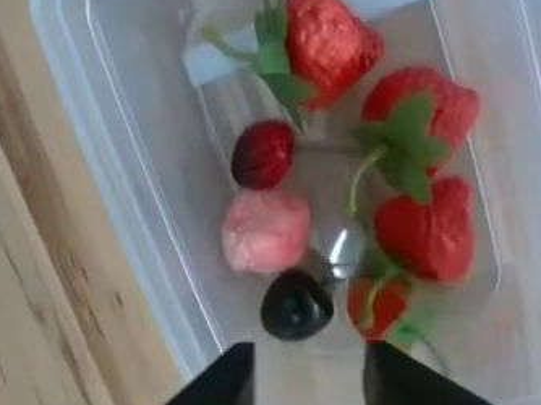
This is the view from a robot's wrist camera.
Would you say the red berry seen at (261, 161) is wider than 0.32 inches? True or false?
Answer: True.
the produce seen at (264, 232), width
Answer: Approximately 1.1 inches.
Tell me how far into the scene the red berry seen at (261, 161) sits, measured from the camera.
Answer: Approximately 6.6 inches.
